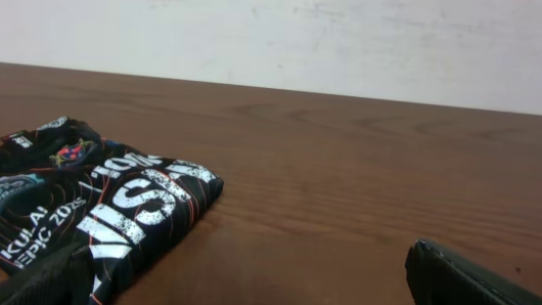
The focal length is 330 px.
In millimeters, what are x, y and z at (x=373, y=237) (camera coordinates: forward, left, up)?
(334, -100, -84)

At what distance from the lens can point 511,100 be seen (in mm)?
620

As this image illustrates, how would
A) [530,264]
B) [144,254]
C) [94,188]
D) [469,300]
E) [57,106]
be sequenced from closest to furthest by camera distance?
1. [469,300]
2. [144,254]
3. [94,188]
4. [530,264]
5. [57,106]

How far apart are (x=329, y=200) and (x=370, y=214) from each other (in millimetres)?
45

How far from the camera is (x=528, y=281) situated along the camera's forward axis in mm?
313

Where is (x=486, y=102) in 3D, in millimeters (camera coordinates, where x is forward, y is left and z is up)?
(623, -393, 91)

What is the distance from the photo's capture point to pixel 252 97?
573mm

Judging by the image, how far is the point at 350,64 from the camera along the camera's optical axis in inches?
23.11

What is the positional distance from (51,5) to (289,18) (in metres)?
0.410

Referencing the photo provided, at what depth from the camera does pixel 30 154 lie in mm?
340

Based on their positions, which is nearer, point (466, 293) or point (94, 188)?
point (466, 293)

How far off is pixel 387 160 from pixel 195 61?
0.364 metres

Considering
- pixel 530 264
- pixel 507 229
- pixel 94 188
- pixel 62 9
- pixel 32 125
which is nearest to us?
pixel 94 188

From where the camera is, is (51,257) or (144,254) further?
(144,254)

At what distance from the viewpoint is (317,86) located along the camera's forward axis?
2.001 feet

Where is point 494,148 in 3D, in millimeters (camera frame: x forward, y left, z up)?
(515, -336, 6)

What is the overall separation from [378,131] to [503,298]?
1.550 ft

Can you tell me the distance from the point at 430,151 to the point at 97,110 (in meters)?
0.491

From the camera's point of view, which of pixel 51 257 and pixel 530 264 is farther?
pixel 530 264

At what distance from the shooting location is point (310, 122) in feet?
1.705

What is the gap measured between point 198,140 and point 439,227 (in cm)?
30.1

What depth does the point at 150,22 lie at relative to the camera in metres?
0.552

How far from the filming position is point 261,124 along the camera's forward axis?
1.630 ft
